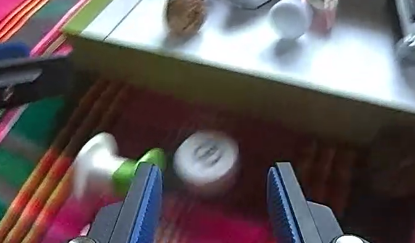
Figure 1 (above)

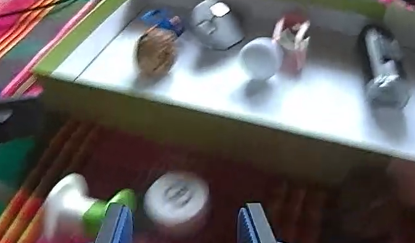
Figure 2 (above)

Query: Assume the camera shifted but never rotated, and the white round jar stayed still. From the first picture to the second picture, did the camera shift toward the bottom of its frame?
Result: No.
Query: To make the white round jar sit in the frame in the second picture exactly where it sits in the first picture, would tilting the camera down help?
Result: Yes.
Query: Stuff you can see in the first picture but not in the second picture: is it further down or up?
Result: Down.
